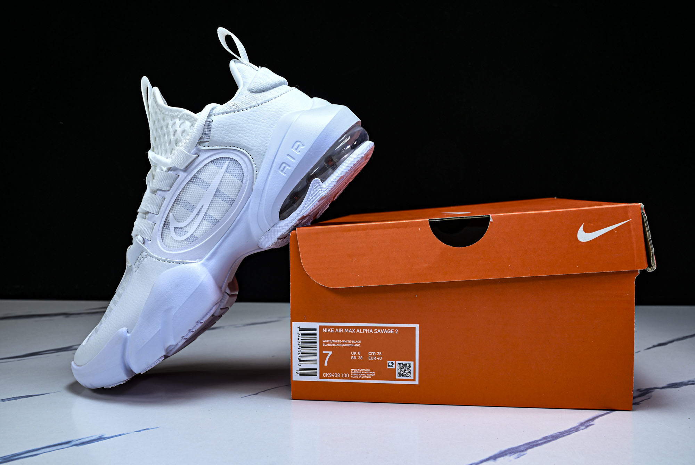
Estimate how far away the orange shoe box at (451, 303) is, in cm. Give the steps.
Opposite edges: (290, 255), (655, 265)
Physical size: about 32.5 cm
Size in the image = sqrt((655 - 290)^2 + (265 - 255)^2) = 365 px
Focal length: about 710 px
Depth = focal length * physical size / size in the image = 710 * 32.5 / 365 = 63.2 cm
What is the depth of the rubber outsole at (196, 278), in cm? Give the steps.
Opposite edges: (126, 380), (360, 146)
Physical size: about 24.6 cm
Size in the image = sqrt((360 - 126)^2 + (380 - 146)^2) = 331 px
Depth = focal length * physical size / size in the image = 710 * 24.6 / 331 = 52.8 cm
